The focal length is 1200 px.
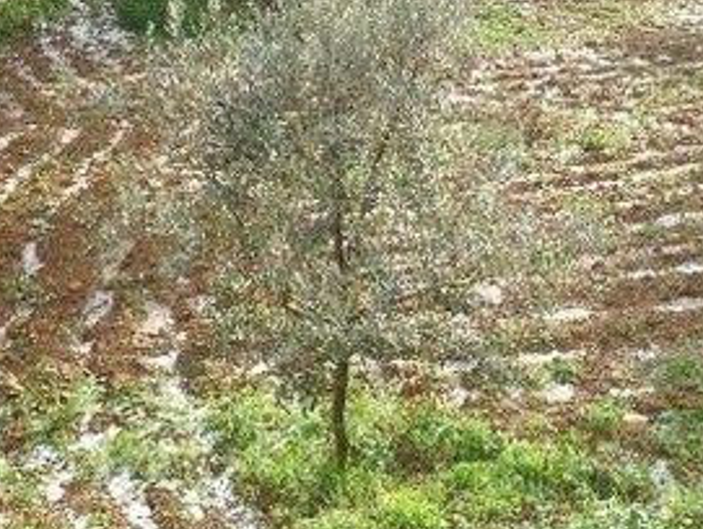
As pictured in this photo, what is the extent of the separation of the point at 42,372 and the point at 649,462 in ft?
19.8

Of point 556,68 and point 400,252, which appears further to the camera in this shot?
point 556,68

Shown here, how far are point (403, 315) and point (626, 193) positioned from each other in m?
8.65

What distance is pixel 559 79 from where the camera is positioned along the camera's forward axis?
78.0 ft

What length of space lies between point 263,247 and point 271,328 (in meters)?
0.66

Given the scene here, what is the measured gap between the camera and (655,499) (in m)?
10.2

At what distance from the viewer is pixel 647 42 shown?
2727cm

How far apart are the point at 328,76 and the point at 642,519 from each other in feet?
13.2

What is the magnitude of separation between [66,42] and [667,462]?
16.5m

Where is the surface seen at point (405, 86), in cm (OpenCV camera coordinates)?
(42, -139, 941)

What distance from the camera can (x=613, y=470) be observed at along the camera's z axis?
413 inches

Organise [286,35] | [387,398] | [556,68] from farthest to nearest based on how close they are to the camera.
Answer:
[556,68] → [387,398] → [286,35]

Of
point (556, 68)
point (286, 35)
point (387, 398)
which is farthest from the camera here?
point (556, 68)

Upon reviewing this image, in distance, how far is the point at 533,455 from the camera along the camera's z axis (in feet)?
34.9

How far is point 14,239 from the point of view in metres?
15.2

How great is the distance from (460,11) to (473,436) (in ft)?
12.5

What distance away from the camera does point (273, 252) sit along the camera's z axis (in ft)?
32.1

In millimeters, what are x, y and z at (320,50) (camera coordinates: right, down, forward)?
(-243, -1656, 9310)

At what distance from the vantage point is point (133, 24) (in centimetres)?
2493

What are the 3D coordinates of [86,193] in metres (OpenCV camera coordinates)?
(-3.70, -1.00, 16.69)

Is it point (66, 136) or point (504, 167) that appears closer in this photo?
point (504, 167)

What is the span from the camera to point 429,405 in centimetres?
1172
